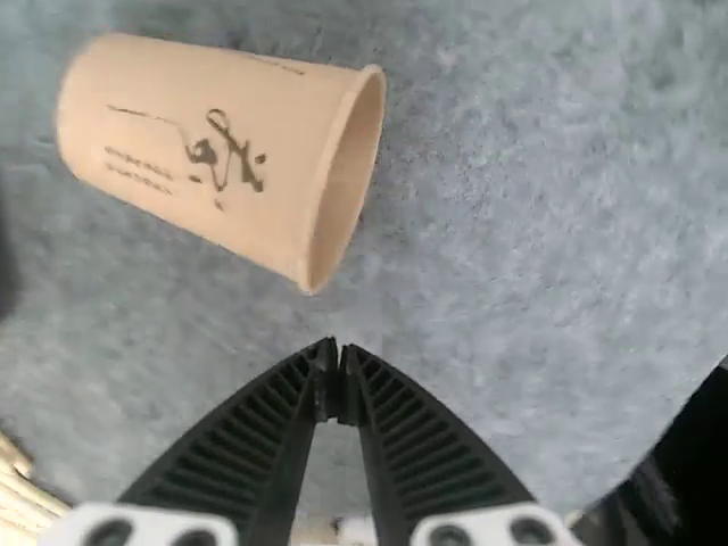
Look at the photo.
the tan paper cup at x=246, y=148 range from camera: 0.137 m
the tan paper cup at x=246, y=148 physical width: 0.057 m
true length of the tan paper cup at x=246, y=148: 0.102 m
